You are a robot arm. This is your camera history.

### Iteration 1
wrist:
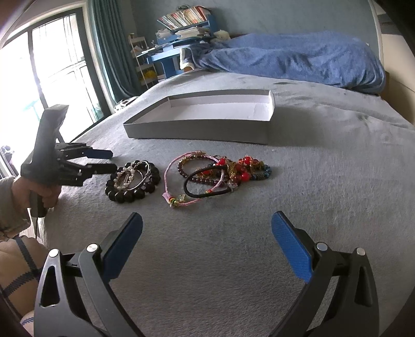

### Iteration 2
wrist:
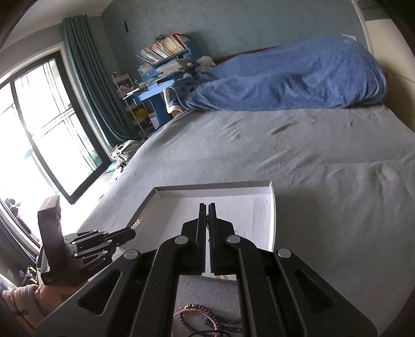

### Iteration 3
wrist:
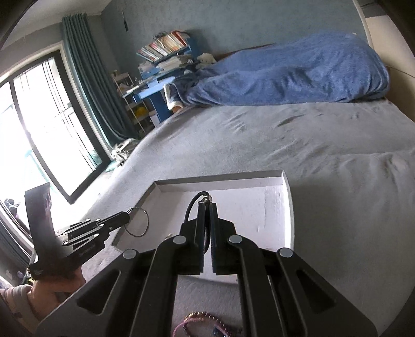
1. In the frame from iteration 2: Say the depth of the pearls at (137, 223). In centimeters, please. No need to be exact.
34 cm
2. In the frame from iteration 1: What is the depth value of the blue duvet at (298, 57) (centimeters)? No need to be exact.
64 cm
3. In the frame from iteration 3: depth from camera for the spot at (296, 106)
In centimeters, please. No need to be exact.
58 cm
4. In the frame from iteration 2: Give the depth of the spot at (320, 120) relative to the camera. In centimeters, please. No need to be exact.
47 cm
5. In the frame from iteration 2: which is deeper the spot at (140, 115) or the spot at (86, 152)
the spot at (140, 115)
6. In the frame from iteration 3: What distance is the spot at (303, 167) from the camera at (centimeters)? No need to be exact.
29 cm
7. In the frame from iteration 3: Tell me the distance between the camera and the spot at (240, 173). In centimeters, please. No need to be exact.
29 cm
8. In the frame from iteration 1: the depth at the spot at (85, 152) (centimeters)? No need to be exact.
23 cm
